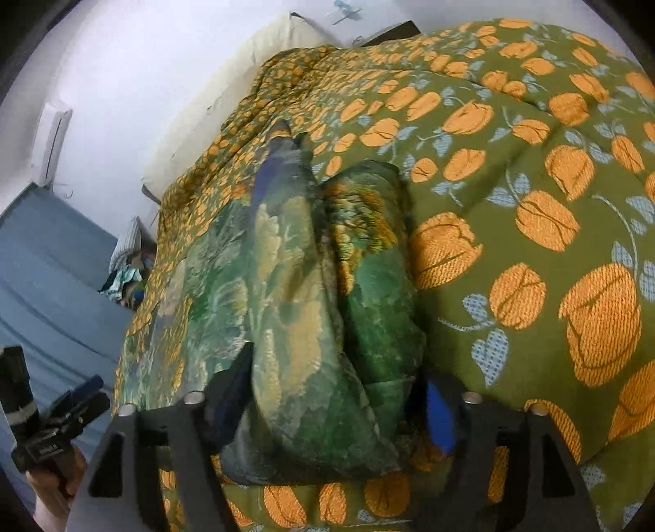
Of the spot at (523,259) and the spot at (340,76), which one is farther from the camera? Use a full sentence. Of the spot at (340,76) and the spot at (523,259), the camera is farther from the spot at (340,76).
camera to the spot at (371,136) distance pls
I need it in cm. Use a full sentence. The distance between the lens and the spot at (371,136) is 24.5 cm.
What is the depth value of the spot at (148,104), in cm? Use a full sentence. The spot at (148,104) has a depth from the camera of 113.4 cm.
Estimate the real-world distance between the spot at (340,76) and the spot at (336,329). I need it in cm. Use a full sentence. The Euclidean distance from the spot at (340,76) to the spot at (336,329) measures 77.6 cm.
